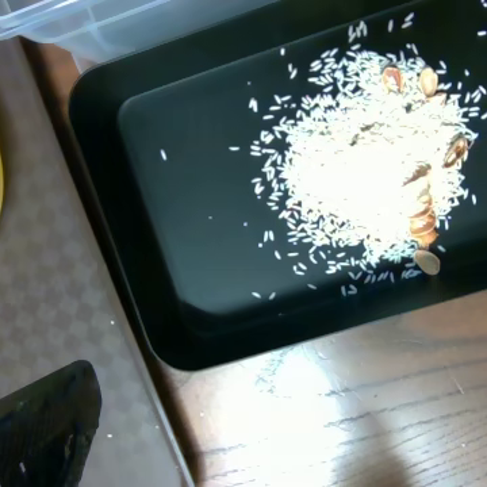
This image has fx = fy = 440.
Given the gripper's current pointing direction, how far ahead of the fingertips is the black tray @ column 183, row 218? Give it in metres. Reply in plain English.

Counting only the direction the gripper points, the black tray @ column 183, row 218 is ahead of the jaw tips by 0.202m.

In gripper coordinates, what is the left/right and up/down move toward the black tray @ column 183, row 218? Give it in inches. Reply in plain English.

Aligning the claw with the black tray @ column 183, row 218 in gripper coordinates takes 3.4in left and 1.5in down.

